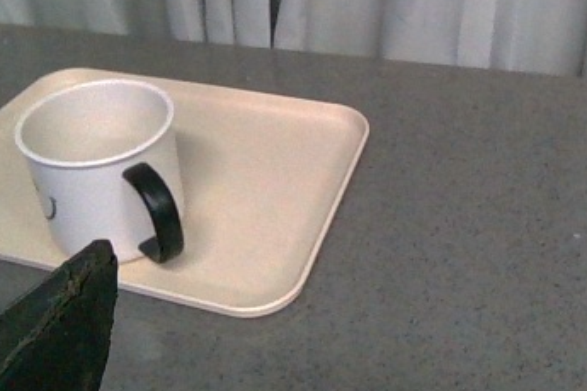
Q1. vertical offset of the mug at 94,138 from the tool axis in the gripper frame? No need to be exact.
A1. 7 in down.

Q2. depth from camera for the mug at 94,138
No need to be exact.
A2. 18 in.

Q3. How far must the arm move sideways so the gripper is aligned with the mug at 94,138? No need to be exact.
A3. 7 in to the left.

